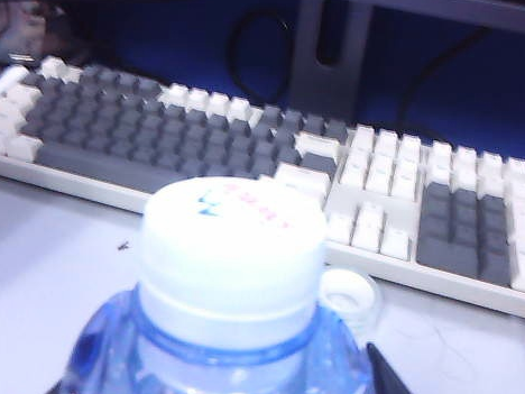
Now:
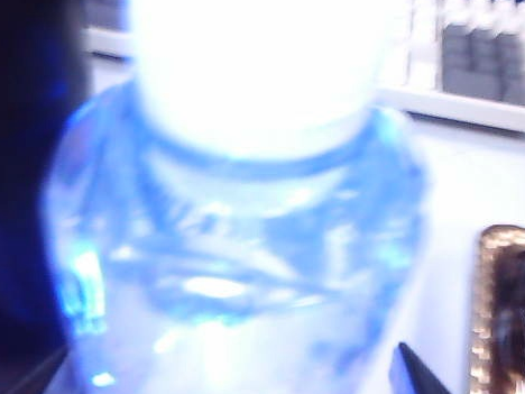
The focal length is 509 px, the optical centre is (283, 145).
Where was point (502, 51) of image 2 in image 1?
[484, 216]
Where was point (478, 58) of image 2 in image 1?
[458, 225]
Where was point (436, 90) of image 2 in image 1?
[409, 261]
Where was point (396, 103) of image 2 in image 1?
[368, 271]
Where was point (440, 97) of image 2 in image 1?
[413, 268]
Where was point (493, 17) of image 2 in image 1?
[477, 176]
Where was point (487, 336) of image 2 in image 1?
out of view
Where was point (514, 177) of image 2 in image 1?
[492, 368]
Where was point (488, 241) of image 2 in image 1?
out of view
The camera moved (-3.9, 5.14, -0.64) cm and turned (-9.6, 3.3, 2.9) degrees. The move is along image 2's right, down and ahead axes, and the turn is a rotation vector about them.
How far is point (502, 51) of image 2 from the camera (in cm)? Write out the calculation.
Same point in image 1: (484, 216)
Lens distortion: small
With the camera's turn undone = (484, 216) rotated by (9.6, -3.3, -2.9) degrees = (451, 120)
Shift in y = 120 - 51 = 69 px
Pixels from centre = 120 - 145 = -25 px
Depth = (focal length * move down - pixels from centre * move ahead) / shift = (509 * 5.14 - (-25) * (-0.64)) / 69 = (2616.26 - 16) / 69 = 2600.26 / 69 = 37.7 cm
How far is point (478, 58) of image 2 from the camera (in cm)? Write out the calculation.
Same point in image 1: (458, 225)
Lens distortion: small
With the camera's turn undone = (458, 225) rotated by (9.6, -3.3, -2.9) degrees = (426, 130)
Shift in y = 130 - 58 = 72 px
Pixels from centre = 130 - 145 = -15 px
Depth = (focal length * move down - pixels from centre * move ahead) / shift = (509 * 5.14 - (-15) * (-0.64)) / 72 = (2616.26 - 9.6) / 72 = 2606.66 / 72 = 36.2 cm
